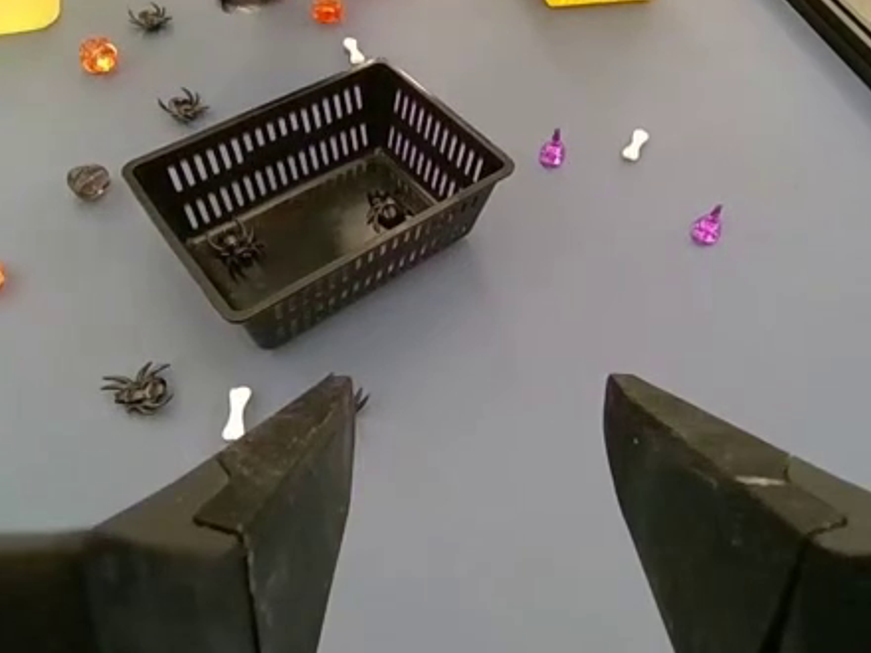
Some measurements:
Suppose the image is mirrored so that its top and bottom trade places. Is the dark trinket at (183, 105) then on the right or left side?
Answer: left
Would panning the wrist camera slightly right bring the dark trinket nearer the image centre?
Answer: no
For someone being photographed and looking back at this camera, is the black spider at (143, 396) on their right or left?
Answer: right
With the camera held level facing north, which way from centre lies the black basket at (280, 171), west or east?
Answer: west
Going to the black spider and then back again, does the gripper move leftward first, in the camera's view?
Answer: yes
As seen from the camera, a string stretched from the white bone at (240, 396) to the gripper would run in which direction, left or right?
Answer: right
